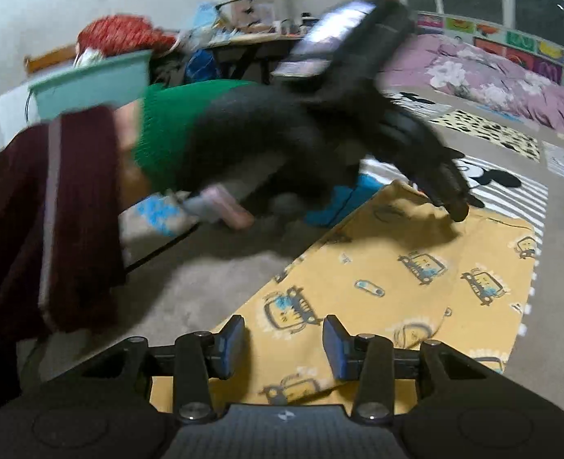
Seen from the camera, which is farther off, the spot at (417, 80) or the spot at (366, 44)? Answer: the spot at (417, 80)
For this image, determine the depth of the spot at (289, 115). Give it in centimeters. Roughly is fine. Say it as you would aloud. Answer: fifteen centimetres
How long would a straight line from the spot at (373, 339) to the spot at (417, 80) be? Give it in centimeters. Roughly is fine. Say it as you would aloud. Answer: one hundred thirty-four centimetres
